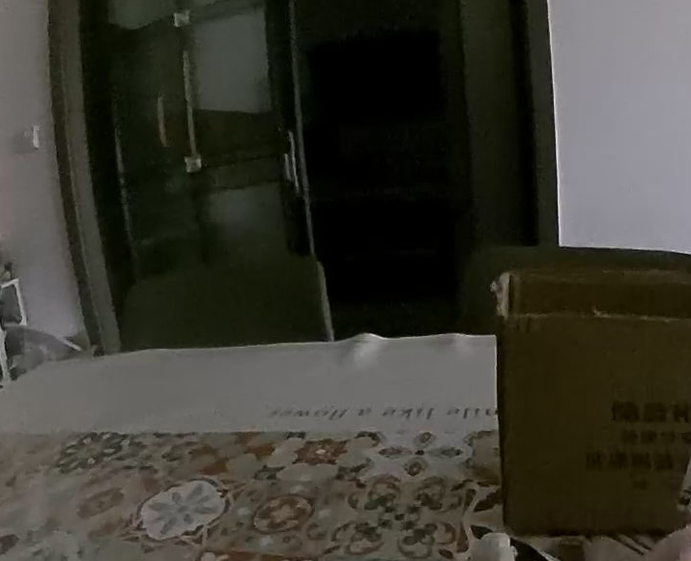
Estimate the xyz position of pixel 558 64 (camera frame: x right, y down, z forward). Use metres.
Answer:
(0.522, -0.603, 1.440)

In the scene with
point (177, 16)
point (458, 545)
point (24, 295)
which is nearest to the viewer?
point (458, 545)

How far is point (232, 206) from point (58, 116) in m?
0.743

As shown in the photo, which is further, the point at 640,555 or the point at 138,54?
the point at 138,54

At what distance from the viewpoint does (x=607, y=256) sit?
2.651 feet

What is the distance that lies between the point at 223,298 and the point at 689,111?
126.6cm

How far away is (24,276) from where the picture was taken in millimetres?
2034

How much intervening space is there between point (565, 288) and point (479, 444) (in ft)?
0.517

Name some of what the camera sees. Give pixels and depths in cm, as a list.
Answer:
- patterned runner [215, 535]: 40.9 cm

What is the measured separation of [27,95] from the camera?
6.214 feet

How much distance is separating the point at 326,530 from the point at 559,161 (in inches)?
52.51

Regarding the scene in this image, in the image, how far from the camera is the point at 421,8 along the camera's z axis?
1.654m

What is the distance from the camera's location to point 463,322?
0.847m

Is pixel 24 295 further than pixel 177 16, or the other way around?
pixel 24 295

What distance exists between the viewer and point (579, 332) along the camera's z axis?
31.6 cm

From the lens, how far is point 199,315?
3.147 feet

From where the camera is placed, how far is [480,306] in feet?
2.739

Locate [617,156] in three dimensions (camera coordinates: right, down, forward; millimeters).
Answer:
(691, -363, 1448)
